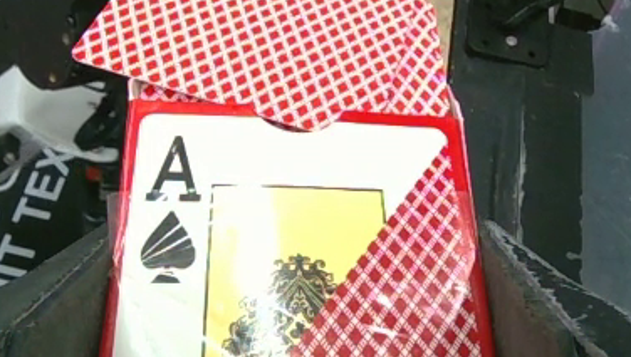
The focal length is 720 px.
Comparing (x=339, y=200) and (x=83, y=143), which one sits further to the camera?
(x=83, y=143)

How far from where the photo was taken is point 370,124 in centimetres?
13.8

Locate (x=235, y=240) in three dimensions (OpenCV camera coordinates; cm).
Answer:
(-1.3, 1.0, 12.2)

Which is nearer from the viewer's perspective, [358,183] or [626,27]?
[358,183]

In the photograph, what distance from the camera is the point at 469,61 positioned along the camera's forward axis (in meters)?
0.59

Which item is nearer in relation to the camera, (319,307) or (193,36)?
(319,307)

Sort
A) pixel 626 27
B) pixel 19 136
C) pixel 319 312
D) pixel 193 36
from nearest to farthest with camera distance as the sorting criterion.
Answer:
pixel 319 312 → pixel 193 36 → pixel 19 136 → pixel 626 27

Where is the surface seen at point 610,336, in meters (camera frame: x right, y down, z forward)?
(0.036, 0.019, 0.088)

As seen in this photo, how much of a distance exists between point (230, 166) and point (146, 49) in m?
0.03

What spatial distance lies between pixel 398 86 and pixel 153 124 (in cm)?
4.9

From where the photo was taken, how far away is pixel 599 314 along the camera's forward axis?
96 millimetres

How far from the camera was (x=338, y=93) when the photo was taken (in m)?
0.14

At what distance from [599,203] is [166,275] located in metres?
0.49

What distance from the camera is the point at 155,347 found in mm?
112

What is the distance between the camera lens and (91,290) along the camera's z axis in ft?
0.39

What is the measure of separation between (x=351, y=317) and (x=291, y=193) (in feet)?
0.08

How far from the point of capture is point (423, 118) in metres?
0.14

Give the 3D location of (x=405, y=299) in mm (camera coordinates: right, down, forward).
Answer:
(15, 20, 120)

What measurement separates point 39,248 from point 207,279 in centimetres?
39.3

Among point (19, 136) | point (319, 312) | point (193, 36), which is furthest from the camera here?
point (19, 136)

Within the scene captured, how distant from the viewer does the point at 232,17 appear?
149mm

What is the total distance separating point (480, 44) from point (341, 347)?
51.3 cm

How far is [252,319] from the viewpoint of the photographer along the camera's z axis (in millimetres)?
116
